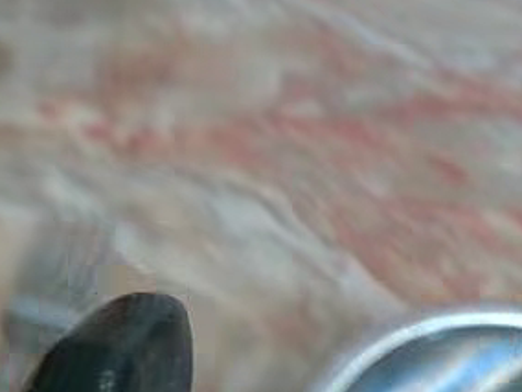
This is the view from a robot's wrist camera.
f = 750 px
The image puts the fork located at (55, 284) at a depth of 9.8 inches.
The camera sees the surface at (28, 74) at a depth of 14.2 inches.
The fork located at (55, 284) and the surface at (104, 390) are 7.4 inches apart.
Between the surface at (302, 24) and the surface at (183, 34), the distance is 3.8 inches.
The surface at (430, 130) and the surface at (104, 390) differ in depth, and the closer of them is the surface at (104, 390).
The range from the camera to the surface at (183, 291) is 10.2 inches.
